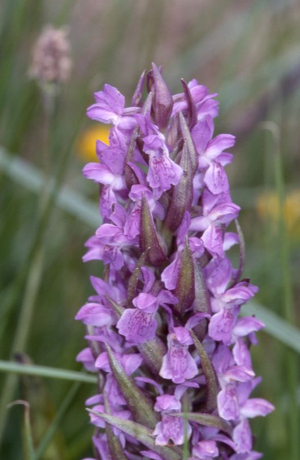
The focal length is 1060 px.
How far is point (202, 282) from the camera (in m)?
0.267
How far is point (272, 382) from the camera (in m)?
0.374
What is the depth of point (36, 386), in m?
0.291
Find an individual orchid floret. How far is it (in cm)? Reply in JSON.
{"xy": [179, 357], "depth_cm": 26.3}
